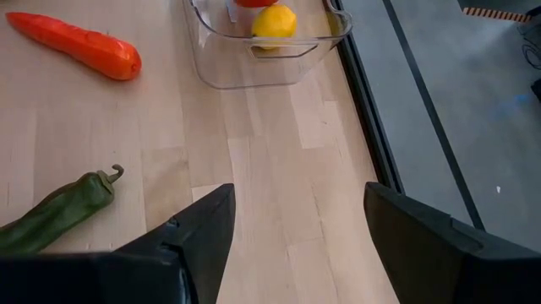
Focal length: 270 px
Question: Taking depth into account, what's the distance between point (341,55) and point (449,73)?
A) 326.0 in
B) 158.2 in
C) 76.8 in
D) 37.2 in
Answer: C) 76.8 in

Question: Is point (232,154) farther from the camera than point (516,198)?
A) Yes
B) No
Answer: B) No

Question: Relative to the camera, is point (107,239) nearer than point (516,151)?
A) No
B) Yes
Answer: B) Yes

Question: How far away does point (449,73) sit from the point where this was shot?
A) 21.5 in
B) 40.5 in
C) 11.4 in
D) 76.3 in
Answer: D) 76.3 in

Question: Going by depth from the camera, is point (341,55) the nearer one relative to point (66,235)?
A) No
B) Yes
Answer: A) No

